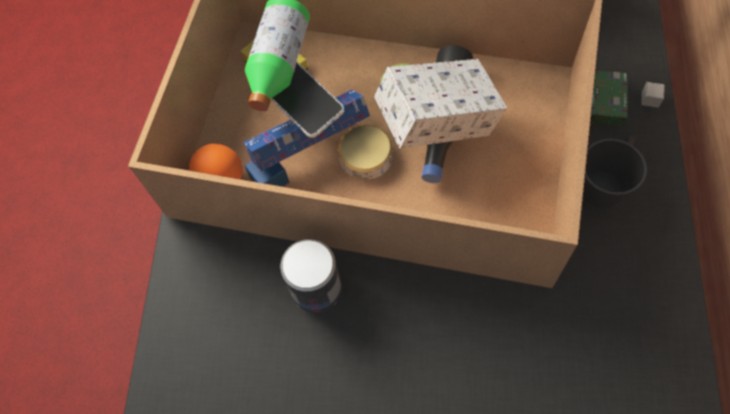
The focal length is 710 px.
200 centimeters — is the box at (609, 99) closer than that to the camera? Reply YES or NO.
YES
Can you tell how far the can at (365, 152) is from the camera? Round it.
Approx. 111 centimeters
What distance separates the point at (250, 190) from the camera? Round it.
Approx. 95 centimeters
